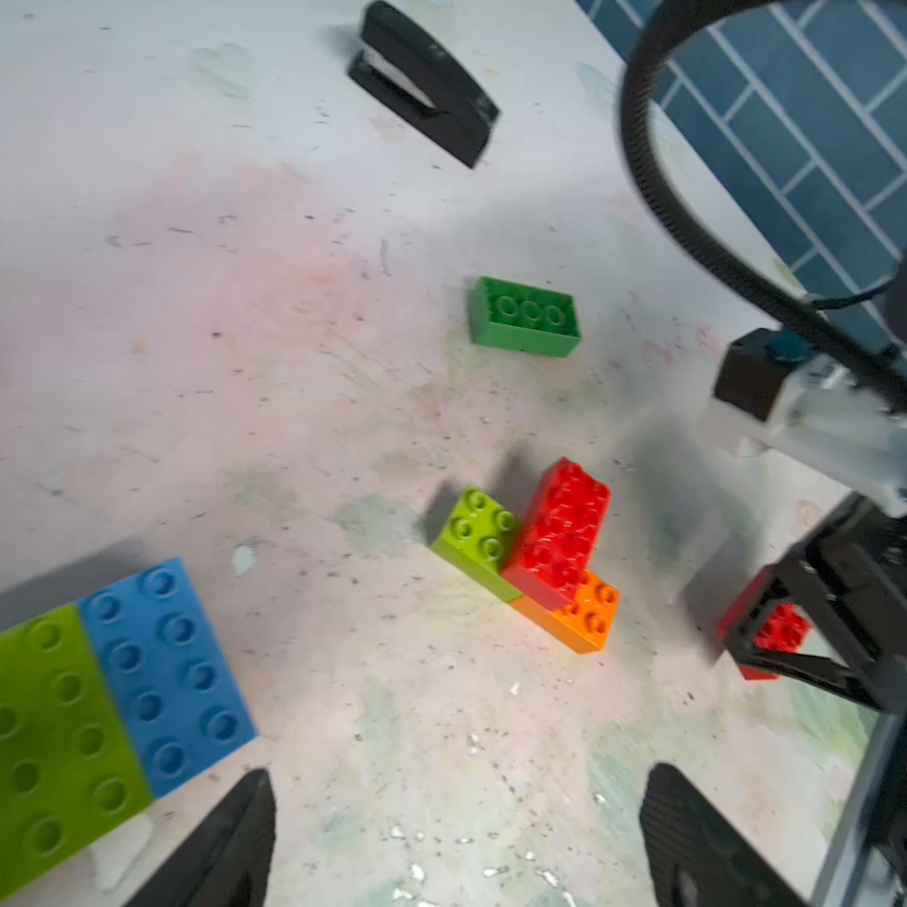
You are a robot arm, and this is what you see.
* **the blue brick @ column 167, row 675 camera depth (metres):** 0.162
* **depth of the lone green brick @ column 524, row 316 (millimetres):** 299
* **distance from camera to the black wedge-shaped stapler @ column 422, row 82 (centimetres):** 31.9
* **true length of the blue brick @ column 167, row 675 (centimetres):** 6.2
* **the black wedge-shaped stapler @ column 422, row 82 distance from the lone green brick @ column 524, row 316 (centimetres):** 15.8
